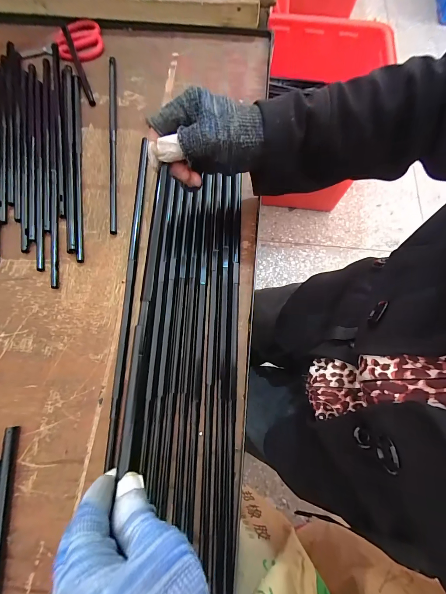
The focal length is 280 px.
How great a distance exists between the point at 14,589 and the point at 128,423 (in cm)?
16.5

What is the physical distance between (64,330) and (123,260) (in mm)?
109

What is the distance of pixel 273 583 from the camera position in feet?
1.347

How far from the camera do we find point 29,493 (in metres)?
0.271

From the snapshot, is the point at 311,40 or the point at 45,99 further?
the point at 311,40

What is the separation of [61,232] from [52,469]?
27.7cm

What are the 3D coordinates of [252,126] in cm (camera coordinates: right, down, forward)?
(2.7, -16.1, 26.3)

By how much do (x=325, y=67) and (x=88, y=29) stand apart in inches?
35.47

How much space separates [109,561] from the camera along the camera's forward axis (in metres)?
0.145

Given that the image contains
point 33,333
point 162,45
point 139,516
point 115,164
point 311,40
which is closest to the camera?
point 139,516

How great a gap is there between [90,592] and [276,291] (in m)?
0.432

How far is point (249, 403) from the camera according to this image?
1.395 ft

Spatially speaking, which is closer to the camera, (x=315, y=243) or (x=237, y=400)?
(x=237, y=400)

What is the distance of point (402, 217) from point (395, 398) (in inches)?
44.53

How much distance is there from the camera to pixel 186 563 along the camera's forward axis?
151 mm

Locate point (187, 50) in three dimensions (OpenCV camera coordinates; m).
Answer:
(-0.062, -0.438, 0.494)

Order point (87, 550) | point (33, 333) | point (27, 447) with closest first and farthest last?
point (87, 550) < point (27, 447) < point (33, 333)

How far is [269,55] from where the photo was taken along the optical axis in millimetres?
482

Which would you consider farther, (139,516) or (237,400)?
(237,400)

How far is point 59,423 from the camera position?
29.3 cm

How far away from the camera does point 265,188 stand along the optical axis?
0.339 m

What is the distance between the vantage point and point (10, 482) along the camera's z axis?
27.4 cm

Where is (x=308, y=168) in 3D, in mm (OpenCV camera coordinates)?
(95, -143, 310)
